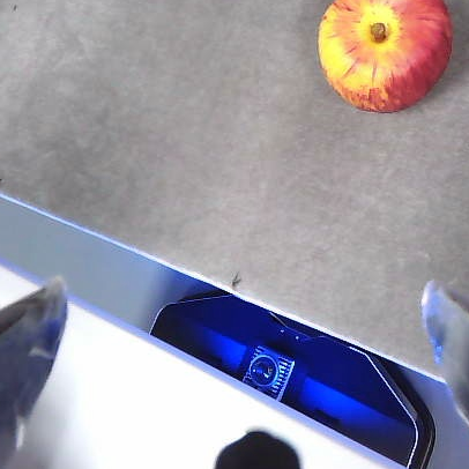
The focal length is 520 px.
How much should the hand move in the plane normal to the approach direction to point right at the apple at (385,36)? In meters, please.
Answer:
right by 0.071 / up by 0.052
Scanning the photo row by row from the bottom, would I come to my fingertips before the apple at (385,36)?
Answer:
yes
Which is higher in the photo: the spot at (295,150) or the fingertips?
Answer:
the spot at (295,150)
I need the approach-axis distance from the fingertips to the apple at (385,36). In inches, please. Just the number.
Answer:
6.5
